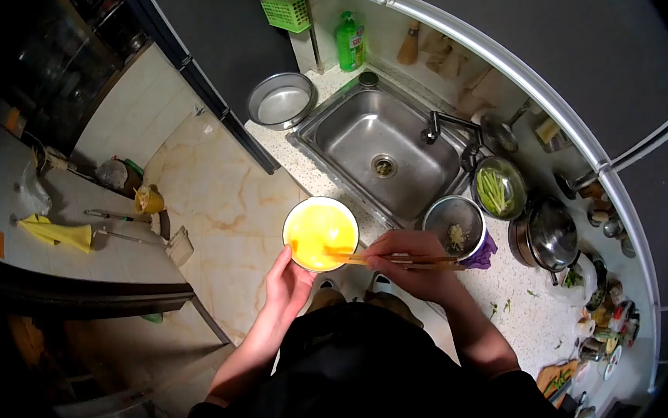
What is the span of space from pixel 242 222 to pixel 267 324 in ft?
4.36

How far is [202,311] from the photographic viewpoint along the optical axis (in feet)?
4.75

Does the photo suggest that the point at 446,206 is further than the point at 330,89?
No

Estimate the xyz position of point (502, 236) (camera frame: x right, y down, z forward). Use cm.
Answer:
(59.0, 10.6, 67.8)

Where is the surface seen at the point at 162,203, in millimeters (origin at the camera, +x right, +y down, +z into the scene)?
(-1448, -30, 1610)

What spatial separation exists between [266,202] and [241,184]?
233 millimetres

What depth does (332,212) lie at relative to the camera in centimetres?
37.9

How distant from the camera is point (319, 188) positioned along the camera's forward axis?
781 mm

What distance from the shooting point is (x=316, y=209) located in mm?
385

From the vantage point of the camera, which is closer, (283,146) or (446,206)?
(446,206)

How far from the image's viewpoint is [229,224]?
1.56 meters

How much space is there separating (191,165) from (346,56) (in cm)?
162.4

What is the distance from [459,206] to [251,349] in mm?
710

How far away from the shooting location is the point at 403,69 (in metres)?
0.78

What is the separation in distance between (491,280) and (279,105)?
1014mm

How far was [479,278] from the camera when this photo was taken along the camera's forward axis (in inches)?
25.80

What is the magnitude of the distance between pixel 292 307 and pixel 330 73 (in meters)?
0.91

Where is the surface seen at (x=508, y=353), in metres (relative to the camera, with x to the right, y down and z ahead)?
(0.279, 0.244, 0.254)

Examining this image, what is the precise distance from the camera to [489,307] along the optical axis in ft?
2.07

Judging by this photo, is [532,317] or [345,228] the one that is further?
[532,317]

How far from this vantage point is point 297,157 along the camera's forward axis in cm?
82.0
